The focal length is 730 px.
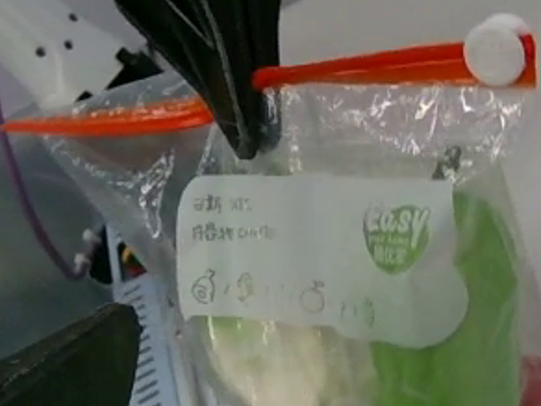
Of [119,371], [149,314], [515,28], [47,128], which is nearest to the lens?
[119,371]

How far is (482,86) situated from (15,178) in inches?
27.85

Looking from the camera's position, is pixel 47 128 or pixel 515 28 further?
pixel 47 128

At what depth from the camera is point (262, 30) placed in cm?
23.6

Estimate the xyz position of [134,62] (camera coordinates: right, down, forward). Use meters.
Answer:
(-0.096, -0.101, 0.539)

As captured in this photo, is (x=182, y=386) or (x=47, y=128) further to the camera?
(x=182, y=386)

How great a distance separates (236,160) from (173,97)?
0.140ft

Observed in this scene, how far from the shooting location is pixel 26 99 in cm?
86.6

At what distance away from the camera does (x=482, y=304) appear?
0.712 feet

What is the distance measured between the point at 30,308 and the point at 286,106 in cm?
49.6

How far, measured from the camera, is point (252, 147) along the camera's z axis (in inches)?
9.76

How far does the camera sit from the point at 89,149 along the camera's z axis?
306mm

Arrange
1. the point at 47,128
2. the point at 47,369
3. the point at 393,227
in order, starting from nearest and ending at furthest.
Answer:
the point at 47,369
the point at 393,227
the point at 47,128

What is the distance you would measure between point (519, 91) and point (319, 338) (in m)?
0.111

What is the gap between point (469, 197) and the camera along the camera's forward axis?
7.79 inches

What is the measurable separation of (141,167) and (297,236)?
8.3 centimetres

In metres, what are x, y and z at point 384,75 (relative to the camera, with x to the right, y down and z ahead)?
(0.031, -0.035, 0.198)

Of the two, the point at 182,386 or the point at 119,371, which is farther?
the point at 182,386

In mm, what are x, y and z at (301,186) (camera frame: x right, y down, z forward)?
(10, -5, 237)

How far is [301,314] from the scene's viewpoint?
0.245 metres

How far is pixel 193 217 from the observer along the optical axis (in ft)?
0.897

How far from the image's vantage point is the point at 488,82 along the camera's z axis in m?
0.170
